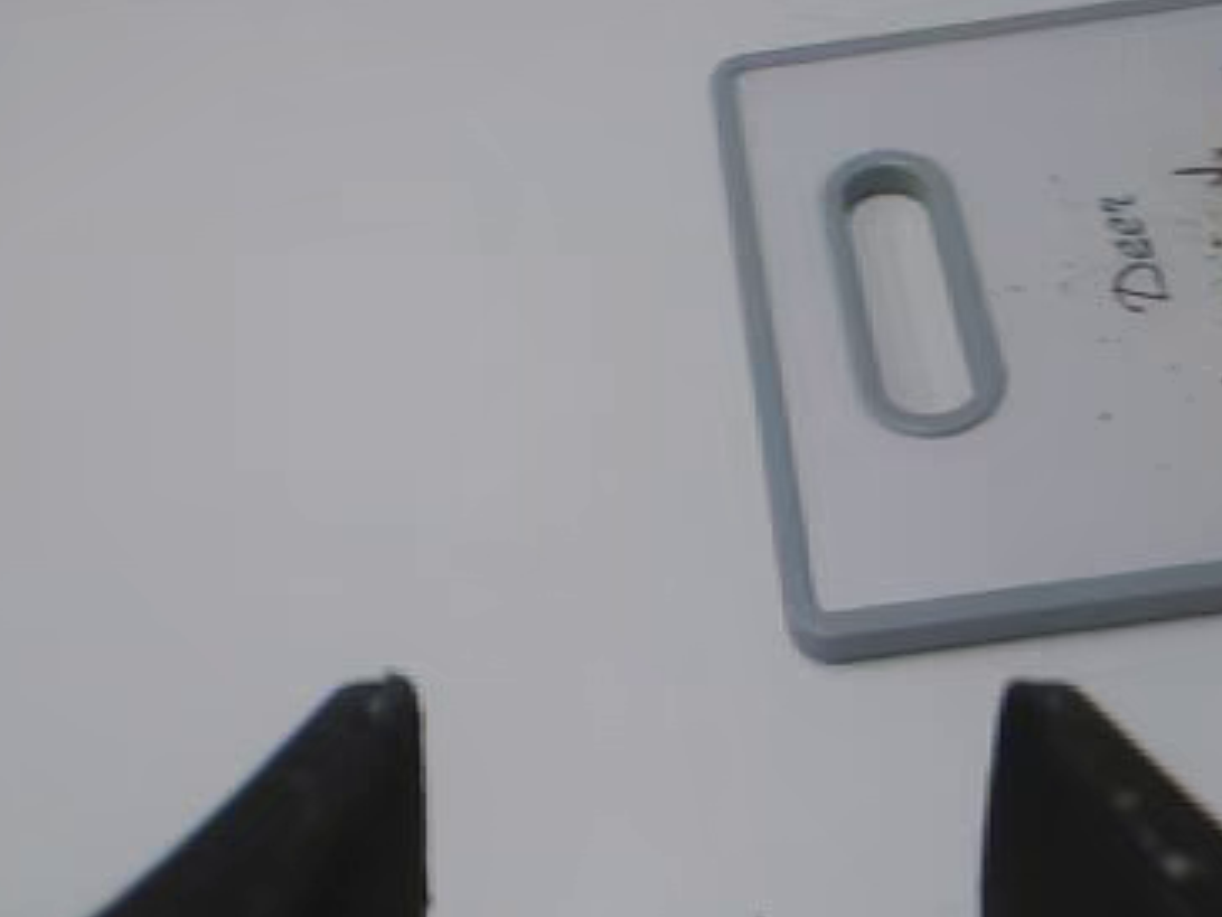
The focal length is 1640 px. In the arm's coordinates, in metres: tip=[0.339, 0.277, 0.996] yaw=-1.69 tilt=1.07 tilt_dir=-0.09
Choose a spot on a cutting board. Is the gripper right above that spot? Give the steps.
Cutting board: at (1055, 401)
Going straight down, the gripper lands: below the picture
Gap right in the picture: about 0.084 m
Gap up in the picture: about 0.226 m
Picture right, in the arm's axes = (cos(yaw), sin(yaw)) = (cos(-1.69), sin(-1.69)) = (-0.119, -0.993)
Picture up, in the arm's axes = (-sin(yaw), cos(yaw)) = (0.993, -0.119)
Move = gap right * picture right + gap up * picture up = 0.084 * (-0.119, -0.993) + 0.226 * (0.993, -0.119) = (0.214, -0.110) m
New position = tip + move = (0.339, 0.277) + (0.214, -0.110) = (0.553, 0.167) m
Distance to move = sqrt(0.214^2 + (-0.110)^2) = 0.241 m
Lined up (within 0.02 m)? 0.241 >= 0.02, so no
